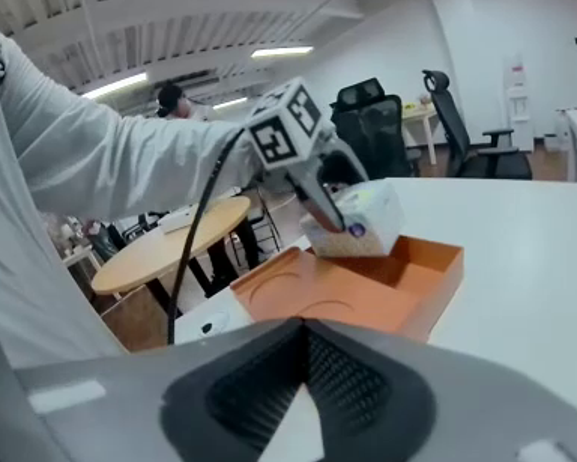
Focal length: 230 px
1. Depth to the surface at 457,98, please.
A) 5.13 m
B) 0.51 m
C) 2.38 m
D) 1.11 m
C)
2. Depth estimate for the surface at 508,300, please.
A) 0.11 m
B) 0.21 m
B)
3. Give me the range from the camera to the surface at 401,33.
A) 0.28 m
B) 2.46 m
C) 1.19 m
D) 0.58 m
B)
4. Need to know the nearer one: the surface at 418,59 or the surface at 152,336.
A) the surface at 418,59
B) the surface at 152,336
B)
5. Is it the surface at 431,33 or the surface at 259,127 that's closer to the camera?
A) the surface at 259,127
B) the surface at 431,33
A)
